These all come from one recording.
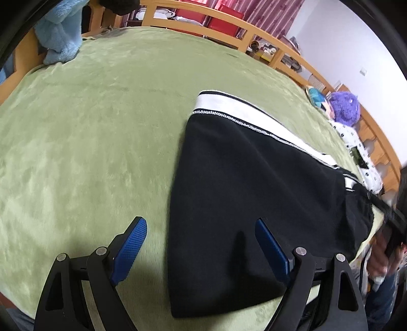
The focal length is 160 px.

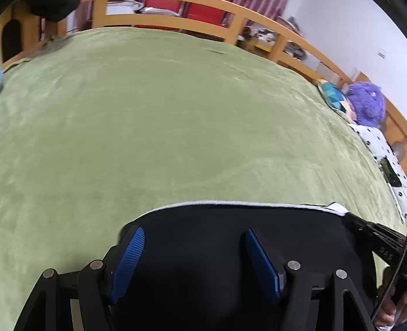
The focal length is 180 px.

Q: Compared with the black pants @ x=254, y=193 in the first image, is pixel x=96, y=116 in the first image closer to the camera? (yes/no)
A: No
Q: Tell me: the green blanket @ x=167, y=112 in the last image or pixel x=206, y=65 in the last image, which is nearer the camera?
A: green blanket @ x=167, y=112 in the last image
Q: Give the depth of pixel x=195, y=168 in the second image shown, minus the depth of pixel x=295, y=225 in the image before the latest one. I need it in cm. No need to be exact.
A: 5
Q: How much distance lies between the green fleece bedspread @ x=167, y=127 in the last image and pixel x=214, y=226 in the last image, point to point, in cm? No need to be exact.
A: 15
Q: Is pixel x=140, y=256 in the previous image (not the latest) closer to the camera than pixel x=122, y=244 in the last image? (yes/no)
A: No
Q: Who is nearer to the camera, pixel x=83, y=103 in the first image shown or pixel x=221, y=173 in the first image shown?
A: pixel x=221, y=173 in the first image shown
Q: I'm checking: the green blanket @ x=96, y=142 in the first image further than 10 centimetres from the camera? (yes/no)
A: Yes
